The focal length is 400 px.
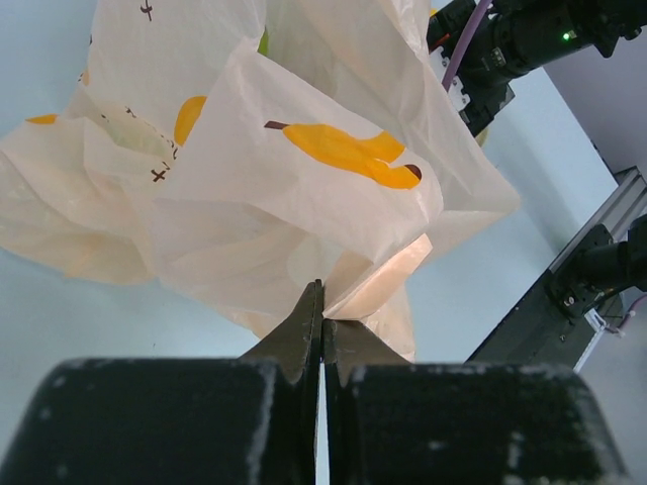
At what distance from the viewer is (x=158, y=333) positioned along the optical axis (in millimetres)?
332

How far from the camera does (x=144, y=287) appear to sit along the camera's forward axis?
33.6cm

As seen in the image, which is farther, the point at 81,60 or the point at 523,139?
the point at 523,139

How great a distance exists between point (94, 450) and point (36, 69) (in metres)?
0.434

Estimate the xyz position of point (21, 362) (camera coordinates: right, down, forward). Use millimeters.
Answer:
(-225, 86, 288)

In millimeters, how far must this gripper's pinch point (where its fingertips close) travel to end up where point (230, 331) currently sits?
233

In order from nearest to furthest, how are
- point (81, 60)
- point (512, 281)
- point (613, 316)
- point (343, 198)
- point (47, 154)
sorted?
point (343, 198) < point (47, 154) < point (81, 60) < point (512, 281) < point (613, 316)

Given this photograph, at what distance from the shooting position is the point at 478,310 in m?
0.496

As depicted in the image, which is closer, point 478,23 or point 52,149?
point 52,149

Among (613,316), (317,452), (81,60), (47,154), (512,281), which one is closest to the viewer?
(317,452)

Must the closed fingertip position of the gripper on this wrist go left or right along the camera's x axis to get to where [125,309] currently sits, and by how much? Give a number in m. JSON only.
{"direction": "left", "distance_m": 0.165}

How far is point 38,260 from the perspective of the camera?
0.303 meters

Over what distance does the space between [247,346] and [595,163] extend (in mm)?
704

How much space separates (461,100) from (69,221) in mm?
357

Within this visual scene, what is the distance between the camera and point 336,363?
0.249ft

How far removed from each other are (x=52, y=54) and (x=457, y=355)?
1.695ft

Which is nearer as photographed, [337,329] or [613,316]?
[337,329]

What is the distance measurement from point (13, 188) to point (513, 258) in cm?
55.5

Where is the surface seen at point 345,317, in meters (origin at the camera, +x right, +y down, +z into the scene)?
(0.005, 0.020, 0.108)

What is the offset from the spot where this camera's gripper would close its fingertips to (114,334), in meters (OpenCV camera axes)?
(-0.170, 0.055, 0.168)

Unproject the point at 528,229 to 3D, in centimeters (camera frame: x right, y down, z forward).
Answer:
(29.6, -2.3, 57.8)

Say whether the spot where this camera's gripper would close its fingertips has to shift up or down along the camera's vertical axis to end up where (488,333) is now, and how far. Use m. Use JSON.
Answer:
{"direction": "down", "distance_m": 0.093}

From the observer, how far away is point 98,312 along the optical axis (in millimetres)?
317

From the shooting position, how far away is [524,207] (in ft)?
1.927

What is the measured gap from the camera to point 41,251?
300 millimetres

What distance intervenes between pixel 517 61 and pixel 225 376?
0.392m

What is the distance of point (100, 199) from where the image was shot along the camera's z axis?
282mm
